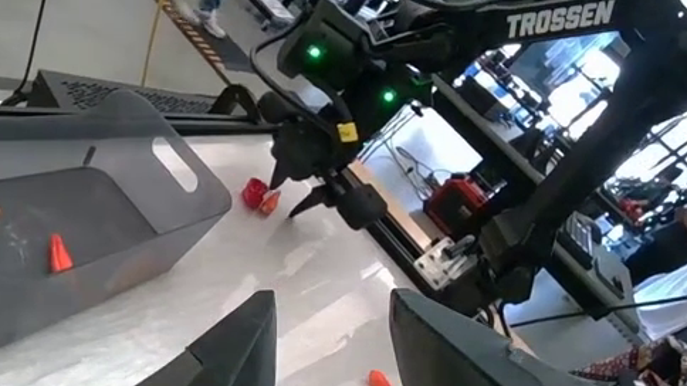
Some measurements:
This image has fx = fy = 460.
Which side of the grey bin at 77,180 would you tap to send it toward the middle of the picture, right or left? -> left
Would the grey bin at 77,180 be left of centre in a horizontally flipped copy of this image? -> no
